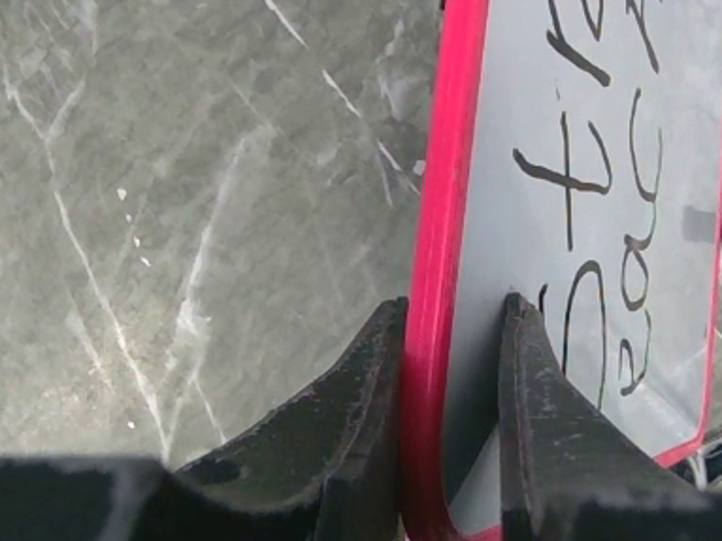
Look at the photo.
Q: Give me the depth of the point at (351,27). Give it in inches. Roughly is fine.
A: 15
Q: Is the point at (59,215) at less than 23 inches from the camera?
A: yes
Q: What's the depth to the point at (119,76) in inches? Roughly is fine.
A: 14
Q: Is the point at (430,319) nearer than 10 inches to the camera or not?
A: yes
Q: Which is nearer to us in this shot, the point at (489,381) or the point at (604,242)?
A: point at (489,381)
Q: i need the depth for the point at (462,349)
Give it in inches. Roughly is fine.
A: 5
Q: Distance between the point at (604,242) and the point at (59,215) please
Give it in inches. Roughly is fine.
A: 10
